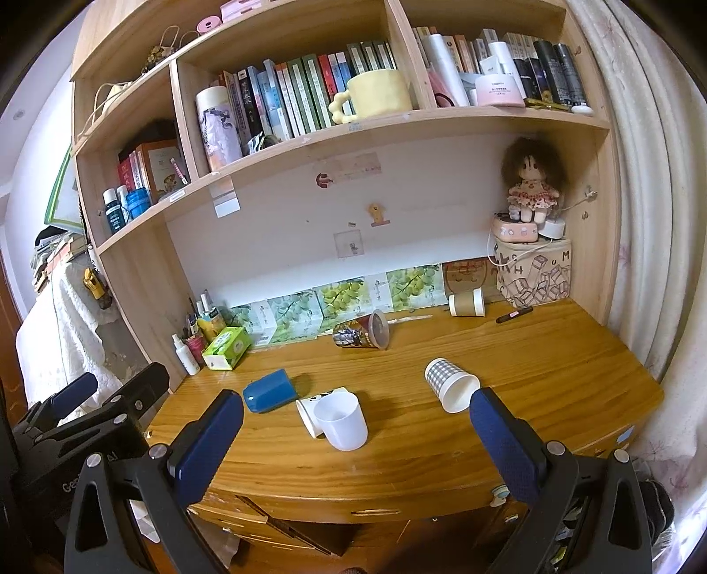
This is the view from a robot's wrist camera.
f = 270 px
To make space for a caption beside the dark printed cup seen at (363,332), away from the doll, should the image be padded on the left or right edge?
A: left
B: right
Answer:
A
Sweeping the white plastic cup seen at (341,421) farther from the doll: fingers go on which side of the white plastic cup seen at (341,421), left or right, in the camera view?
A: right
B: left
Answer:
A
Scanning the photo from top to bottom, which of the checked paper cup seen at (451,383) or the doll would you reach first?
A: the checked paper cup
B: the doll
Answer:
B
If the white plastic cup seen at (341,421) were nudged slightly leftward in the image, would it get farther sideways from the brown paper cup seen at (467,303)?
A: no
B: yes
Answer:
B
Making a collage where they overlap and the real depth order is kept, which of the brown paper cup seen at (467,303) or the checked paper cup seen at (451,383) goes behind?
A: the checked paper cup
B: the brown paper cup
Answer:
B
